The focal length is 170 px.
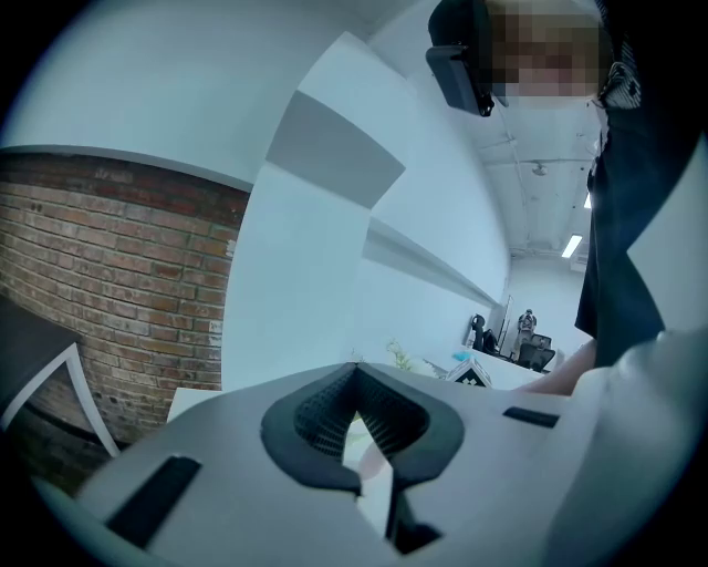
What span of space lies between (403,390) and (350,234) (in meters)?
0.549

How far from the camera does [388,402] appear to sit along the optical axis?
7.3 centimetres

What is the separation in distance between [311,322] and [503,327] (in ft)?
11.491

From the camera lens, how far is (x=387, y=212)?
704 millimetres

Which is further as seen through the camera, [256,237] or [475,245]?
[475,245]

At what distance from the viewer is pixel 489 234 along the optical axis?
5.207 ft

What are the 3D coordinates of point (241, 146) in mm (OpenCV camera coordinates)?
(-333, -405, 362)

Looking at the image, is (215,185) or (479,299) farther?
(479,299)

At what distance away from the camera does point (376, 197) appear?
1.768 feet

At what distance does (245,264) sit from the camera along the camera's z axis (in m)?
0.407

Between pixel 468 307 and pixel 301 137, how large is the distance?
207.9 centimetres

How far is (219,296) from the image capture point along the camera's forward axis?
1.627 feet

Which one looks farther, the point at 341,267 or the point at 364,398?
the point at 341,267

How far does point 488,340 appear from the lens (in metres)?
1.865

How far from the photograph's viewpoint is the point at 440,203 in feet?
3.111

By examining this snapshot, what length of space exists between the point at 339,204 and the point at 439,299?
1.117 m

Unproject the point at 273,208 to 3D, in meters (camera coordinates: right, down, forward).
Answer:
(-0.224, -0.208, 0.425)

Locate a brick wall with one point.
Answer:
(122,265)
